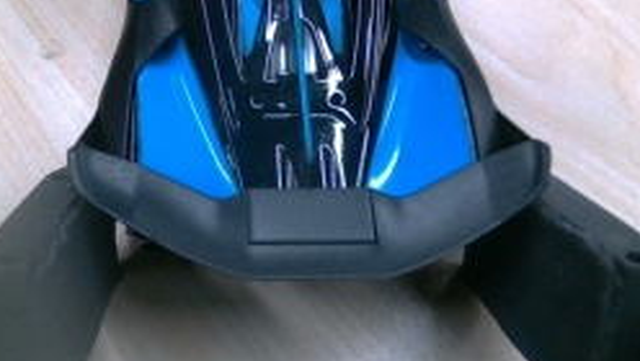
**Find the distance between point (483, 9) and the camera.**
14.5 centimeters

**What distance separates point (153, 60) from point (483, 9)?**
9.6 centimeters

**Is point (476, 302) in front of point (120, 101), as seen from the camera? Return a boolean.**
False

**Say the depth of point (153, 60).**
8.0 centimeters

**What's the straight distance from point (349, 6) over to point (202, 88)?**
2.6 centimeters

**Camera-to-point (202, 88) range?**
7.8 centimeters

